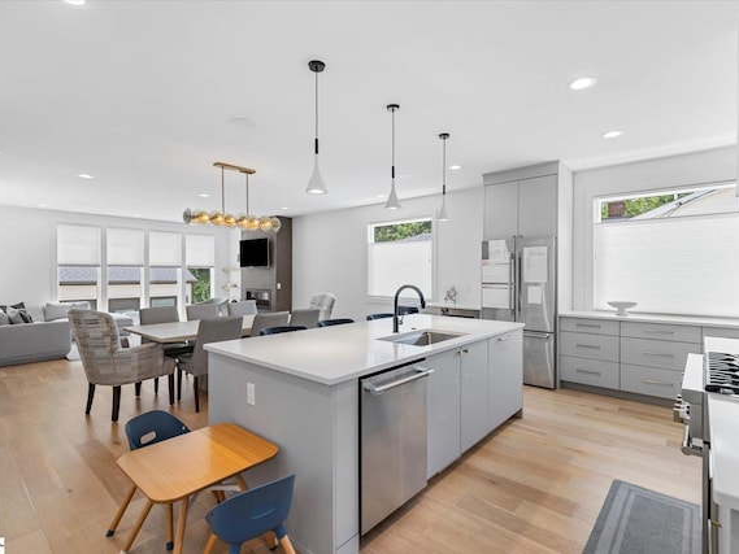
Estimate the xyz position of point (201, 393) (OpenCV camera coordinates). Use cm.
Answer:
(-187, 131, 416)

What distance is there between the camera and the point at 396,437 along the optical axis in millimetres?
1966

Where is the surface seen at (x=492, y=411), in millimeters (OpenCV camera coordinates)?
(992, 1085, 2984)

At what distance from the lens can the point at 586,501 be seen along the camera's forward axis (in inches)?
86.3

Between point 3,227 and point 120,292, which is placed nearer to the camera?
point 3,227

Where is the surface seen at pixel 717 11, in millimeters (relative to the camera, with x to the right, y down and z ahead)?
(1705, -1304, 1817)

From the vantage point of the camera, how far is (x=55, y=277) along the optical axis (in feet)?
24.5

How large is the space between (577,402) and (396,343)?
2488mm

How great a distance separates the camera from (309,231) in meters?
8.24

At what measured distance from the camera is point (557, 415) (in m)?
3.52

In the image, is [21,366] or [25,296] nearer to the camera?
[21,366]

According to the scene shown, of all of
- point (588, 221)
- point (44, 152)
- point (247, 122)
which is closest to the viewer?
point (247, 122)

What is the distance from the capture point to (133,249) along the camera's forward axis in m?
8.57

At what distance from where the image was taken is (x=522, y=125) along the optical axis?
326 cm

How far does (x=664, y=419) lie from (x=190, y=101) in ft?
16.0

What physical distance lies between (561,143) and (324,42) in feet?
8.90

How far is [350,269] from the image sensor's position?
745 cm

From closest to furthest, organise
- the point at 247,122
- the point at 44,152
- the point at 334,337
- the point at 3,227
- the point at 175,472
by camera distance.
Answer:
the point at 175,472, the point at 334,337, the point at 247,122, the point at 44,152, the point at 3,227

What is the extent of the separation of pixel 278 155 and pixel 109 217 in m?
6.27

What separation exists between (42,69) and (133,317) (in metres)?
6.86

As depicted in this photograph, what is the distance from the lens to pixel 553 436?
121 inches

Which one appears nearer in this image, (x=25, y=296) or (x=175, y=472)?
(x=175, y=472)

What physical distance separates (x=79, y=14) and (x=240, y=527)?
2.46 meters
